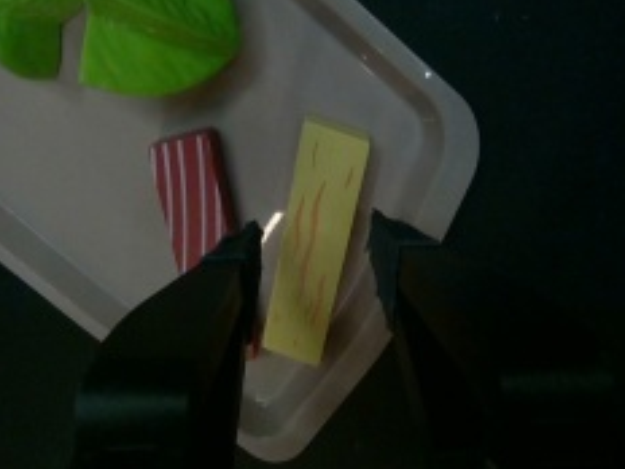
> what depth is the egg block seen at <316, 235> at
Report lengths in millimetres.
162
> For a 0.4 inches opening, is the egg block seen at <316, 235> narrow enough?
Nope
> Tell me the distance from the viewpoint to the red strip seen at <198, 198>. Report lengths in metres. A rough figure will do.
0.17
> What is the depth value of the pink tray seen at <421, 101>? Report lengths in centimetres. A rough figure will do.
15
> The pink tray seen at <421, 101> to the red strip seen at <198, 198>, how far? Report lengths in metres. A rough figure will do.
0.09
